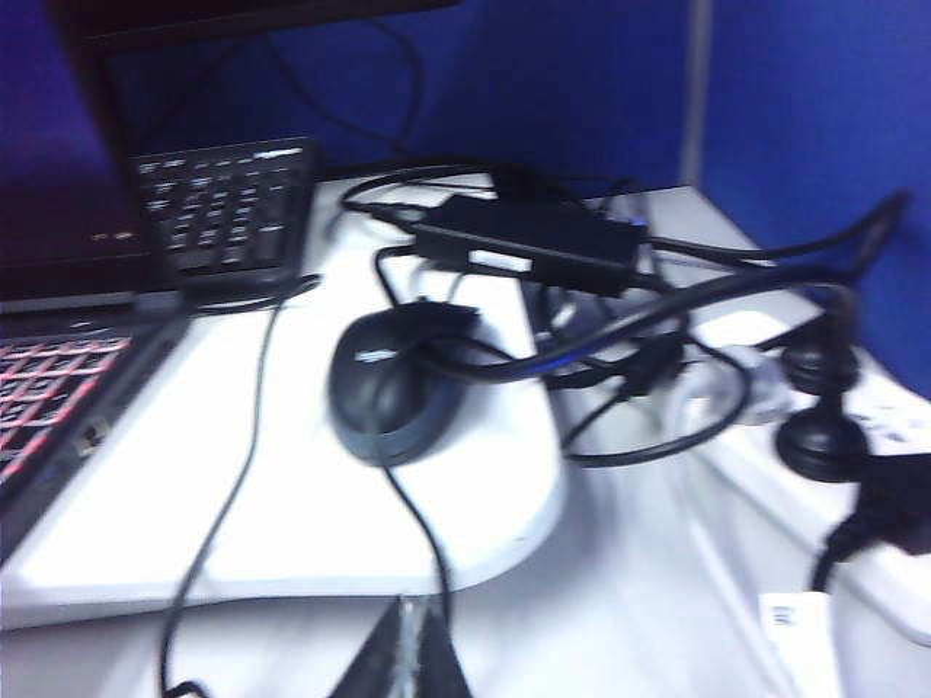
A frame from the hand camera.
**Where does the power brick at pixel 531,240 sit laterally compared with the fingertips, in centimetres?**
3.6 right

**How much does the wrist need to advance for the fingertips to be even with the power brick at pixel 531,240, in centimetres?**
29.0

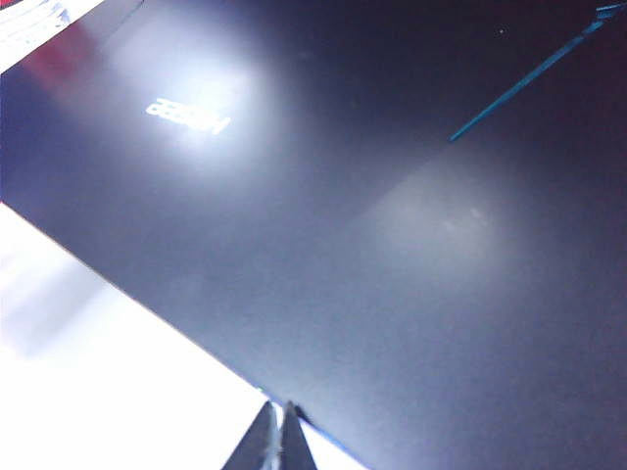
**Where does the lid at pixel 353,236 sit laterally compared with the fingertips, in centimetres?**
1.8 right

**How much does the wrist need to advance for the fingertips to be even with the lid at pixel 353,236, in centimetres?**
5.4

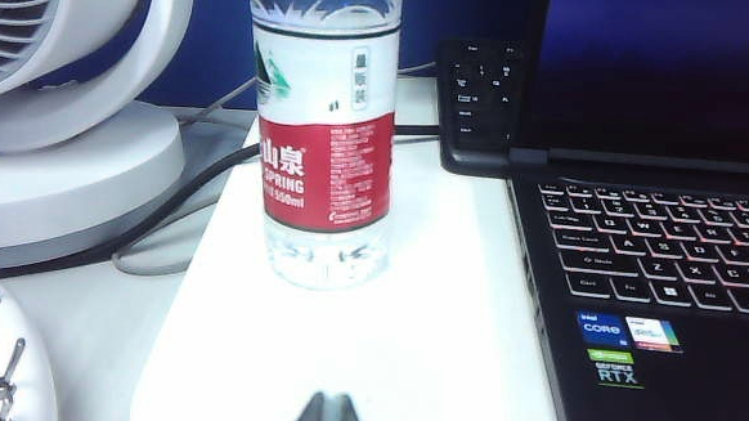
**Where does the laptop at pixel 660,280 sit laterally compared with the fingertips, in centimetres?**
13.7 right

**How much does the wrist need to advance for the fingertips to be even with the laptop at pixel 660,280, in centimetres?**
15.4

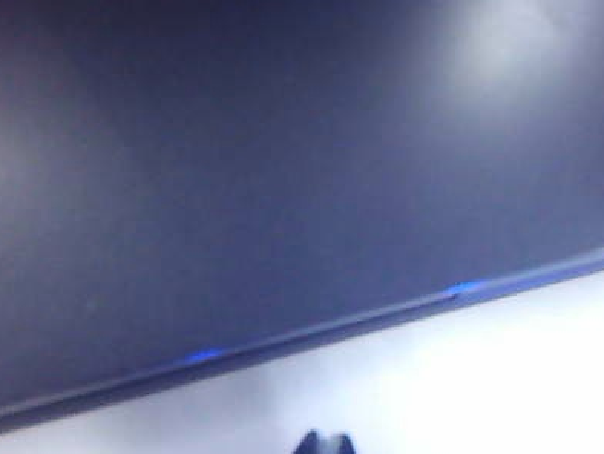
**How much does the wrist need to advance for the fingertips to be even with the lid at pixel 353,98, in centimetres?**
7.0

